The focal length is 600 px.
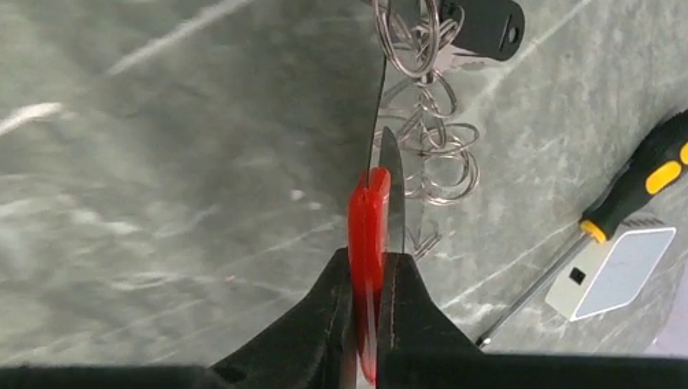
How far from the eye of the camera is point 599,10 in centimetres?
24.8

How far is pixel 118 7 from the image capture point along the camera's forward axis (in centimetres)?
13.8

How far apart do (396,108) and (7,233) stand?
0.119 metres

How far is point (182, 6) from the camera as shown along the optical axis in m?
0.145

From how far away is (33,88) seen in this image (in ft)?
0.448

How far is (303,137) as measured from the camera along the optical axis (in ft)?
0.620

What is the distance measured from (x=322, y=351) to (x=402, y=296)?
2.7cm

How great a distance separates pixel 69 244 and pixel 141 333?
4.4 cm

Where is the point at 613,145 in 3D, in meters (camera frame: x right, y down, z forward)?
(0.154, -0.028, 0.327)

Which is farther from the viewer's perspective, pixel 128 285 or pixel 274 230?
pixel 274 230

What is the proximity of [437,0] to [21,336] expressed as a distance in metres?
0.156

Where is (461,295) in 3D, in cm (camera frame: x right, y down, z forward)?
(6.2, 5.3, 30.9)

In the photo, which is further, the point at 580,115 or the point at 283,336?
the point at 580,115

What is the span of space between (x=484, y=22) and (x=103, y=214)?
0.135m

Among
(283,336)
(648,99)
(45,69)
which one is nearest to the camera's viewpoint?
(283,336)

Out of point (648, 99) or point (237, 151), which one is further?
point (648, 99)

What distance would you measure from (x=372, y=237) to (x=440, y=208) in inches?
5.49

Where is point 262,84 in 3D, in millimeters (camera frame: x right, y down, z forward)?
(-22, -31, 170)

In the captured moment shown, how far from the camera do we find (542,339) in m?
0.422

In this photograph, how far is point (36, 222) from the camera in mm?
154

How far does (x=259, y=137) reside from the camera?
0.589 feet

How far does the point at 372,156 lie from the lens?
203 millimetres

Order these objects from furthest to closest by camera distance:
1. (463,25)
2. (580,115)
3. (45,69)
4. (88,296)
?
1. (580,115)
2. (463,25)
3. (88,296)
4. (45,69)
